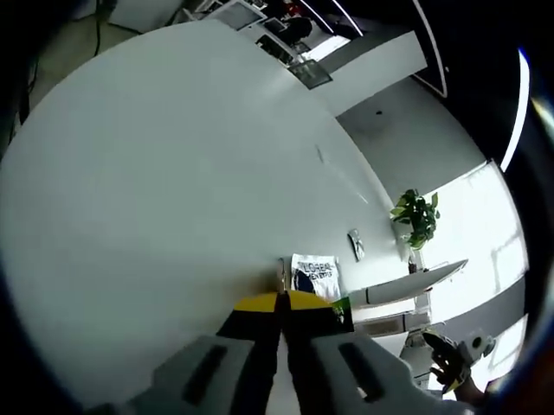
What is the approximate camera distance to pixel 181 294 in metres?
0.095

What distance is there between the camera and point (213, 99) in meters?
0.195

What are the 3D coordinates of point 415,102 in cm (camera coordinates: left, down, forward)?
(-247.4, -192.0, 221.9)

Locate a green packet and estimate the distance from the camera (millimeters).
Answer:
(342, 309), 206 millimeters

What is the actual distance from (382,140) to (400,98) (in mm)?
1108

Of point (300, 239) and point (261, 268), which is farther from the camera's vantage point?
point (300, 239)

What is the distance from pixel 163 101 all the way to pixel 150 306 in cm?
18.3

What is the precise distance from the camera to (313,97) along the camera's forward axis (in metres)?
0.731

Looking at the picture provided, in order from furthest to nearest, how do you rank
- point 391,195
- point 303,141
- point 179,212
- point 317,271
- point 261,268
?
point 391,195
point 303,141
point 317,271
point 261,268
point 179,212

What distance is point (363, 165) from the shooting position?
0.952m

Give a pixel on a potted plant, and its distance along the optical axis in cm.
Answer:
(415, 216), 83.6 cm

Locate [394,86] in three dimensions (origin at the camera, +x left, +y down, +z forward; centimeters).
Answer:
(-233.2, -249.0, 256.8)

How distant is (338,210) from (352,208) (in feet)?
0.340

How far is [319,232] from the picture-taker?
0.251 m

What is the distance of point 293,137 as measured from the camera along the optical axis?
325mm

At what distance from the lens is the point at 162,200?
111 mm

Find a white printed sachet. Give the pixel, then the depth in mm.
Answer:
(313, 275), 196 mm

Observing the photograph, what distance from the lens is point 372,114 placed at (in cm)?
279.5

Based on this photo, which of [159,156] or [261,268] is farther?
[261,268]

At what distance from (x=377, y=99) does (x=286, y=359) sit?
3.968m

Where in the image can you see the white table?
(173, 173)
